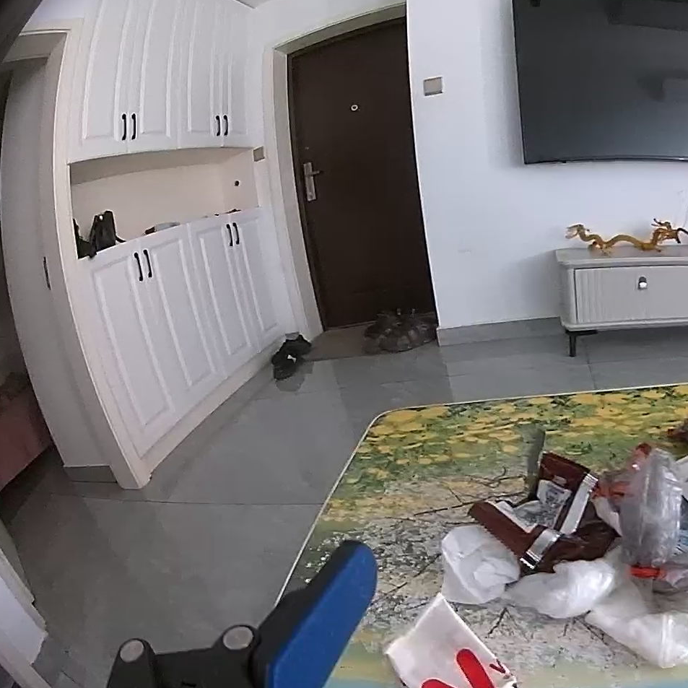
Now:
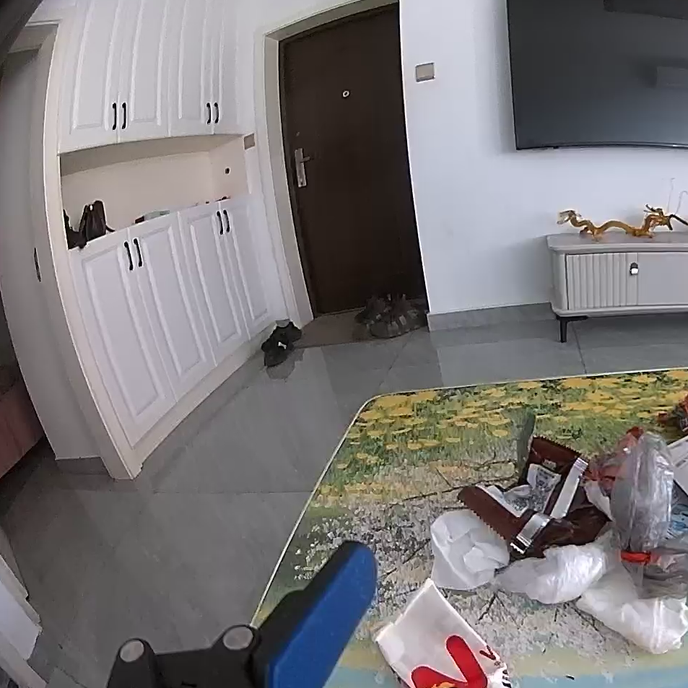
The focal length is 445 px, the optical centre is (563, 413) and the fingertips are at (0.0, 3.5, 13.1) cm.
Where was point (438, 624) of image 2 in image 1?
[449, 638]
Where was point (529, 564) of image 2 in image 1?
[539, 580]
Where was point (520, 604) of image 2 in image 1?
[530, 619]
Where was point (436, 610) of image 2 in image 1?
[447, 625]
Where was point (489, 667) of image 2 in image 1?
[499, 680]
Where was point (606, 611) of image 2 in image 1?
[615, 625]
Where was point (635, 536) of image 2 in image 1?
[644, 551]
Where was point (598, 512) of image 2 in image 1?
[608, 527]
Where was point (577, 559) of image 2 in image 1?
[587, 574]
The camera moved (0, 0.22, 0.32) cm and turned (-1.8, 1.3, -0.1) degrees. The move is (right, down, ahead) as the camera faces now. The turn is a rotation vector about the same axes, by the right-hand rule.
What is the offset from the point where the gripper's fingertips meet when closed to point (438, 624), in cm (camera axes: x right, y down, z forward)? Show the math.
Same point in image 1: (449, 638)
Lens distortion: too large to triangulate
Depth ≈ 23.2 cm
Right of the camera ≈ -7.3 cm
Down from the camera ≈ 12.3 cm
From the fingertips = (right, down, depth) - fingertips = (-7.3, 12.3, 23.2) - (0.0, 3.5, 13.1) = (-7.3, 8.8, 10.1) cm
Between the fingers? no
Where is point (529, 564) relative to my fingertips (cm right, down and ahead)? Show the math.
Same point in image 1: (539, 580)
Lens distortion: small
Without the rotation = (539, 580) rotated by (1.8, -1.3, 0.1) degrees = (529, 564)
Parallax in x = 529 - 529 = 0 px, too small to triangulate
Depth ≈ 26.6 cm
Right of the camera ≈ -2.1 cm
Down from the camera ≈ 9.5 cm
From the fingertips = (right, down, depth) - fingertips = (-2.1, 9.5, 26.6) - (0.0, 3.5, 13.1) = (-2.1, 6.0, 13.5) cm
Between the fingers? no
